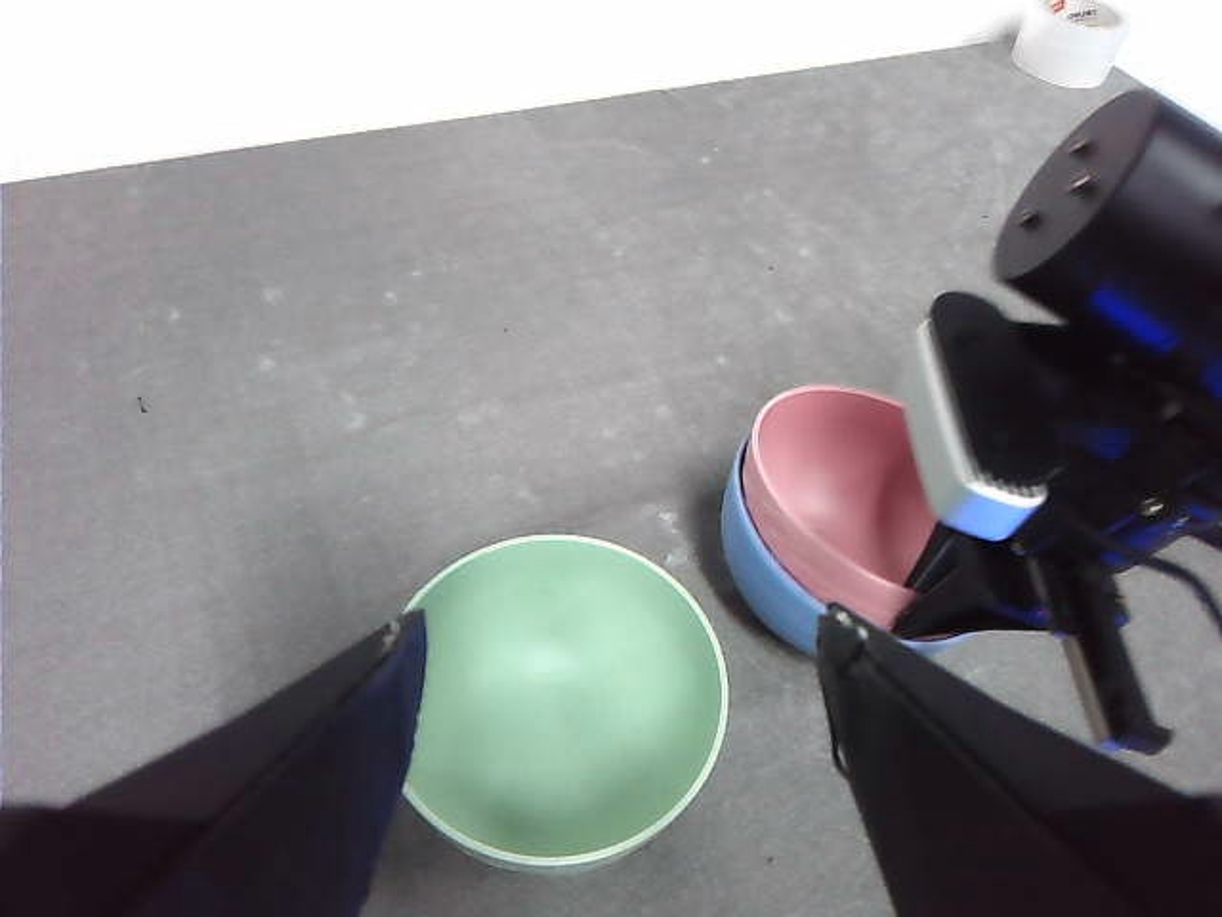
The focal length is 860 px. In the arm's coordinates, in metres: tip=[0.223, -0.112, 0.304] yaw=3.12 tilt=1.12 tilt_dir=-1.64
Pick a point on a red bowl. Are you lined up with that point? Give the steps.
Red bowl: pixel (841, 480)
Spot straight below the gripper: below the image
Error right in the image: about 0.143 m
Error up in the image: about 0.257 m
Image right, in the arm's axes = (cos(yaw), sin(yaw)) = (cos(3.12), sin(3.12)) = (-1.000, 0.022)
Image up, in the arm's axes = (-sin(yaw), cos(yaw)) = (-0.022, -1.000)
Move = error right * image right + error up * image up = 0.143 * (-1.000, 0.022) + 0.257 * (-0.022, -1.000) = (-0.149, -0.254) m
Goal = tip + move = (0.223, -0.112) + (-0.149, -0.254) = (0.074, -0.366) m
Length of the move = sqrt((-0.149)^2 + (-0.254)^2) = 0.294 m
Lined up (within 0.02 m)? 0.294 >= 0.02, so no
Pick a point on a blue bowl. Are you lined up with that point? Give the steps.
Blue bowl: pixel (755, 575)
Spot straight below the gripper: below the image
Error right in the image: about 0.082 m
Error up in the image: about 0.178 m
Image right, in the arm's axes = (cos(yaw), sin(yaw)) = (cos(3.12), sin(3.12)) = (-1.000, 0.022)
Image up, in the arm's axes = (-sin(yaw), cos(yaw)) = (-0.022, -1.000)
Move = error right * image right + error up * image up = 0.082 * (-1.000, 0.022) + 0.178 * (-0.022, -1.000) = (-0.086, -0.176) m
Goal = tip + move = (0.223, -0.112) + (-0.086, -0.176) = (0.137, -0.288) m
Length of the move = sqrt((-0.086)^2 + (-0.176)^2) = 0.196 m
Lined up (within 0.02 m)? 0.196 >= 0.02, so no
